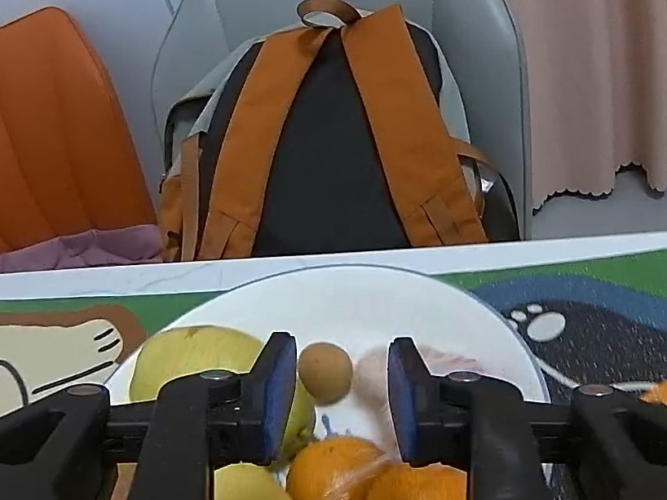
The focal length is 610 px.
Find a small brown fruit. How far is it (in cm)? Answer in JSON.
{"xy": [324, 372], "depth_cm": 26.1}
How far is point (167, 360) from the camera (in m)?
0.237
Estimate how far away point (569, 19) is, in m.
1.250
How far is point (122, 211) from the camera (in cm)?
97.7
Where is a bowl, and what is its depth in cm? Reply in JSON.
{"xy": [485, 316], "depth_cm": 24.8}
